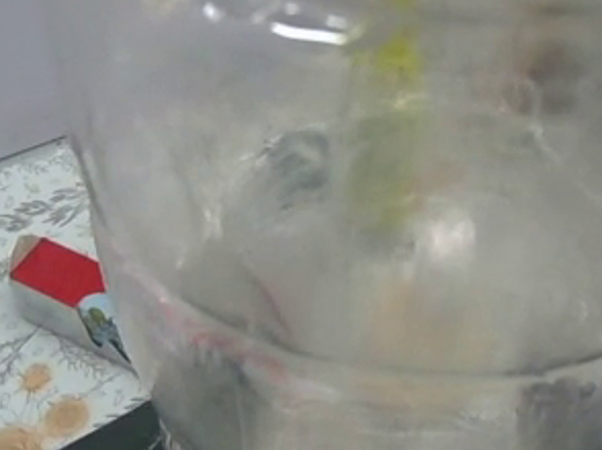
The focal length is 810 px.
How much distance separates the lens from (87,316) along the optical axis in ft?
1.811

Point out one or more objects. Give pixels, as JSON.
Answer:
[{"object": "clear bottle", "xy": [412, 283]}]

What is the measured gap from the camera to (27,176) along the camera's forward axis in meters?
0.688

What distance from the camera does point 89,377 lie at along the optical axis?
573mm

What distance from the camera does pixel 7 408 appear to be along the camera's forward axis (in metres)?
0.559

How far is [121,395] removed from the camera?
563 mm

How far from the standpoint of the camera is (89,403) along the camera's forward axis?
56.0 cm

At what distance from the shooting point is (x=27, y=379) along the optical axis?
0.572 metres
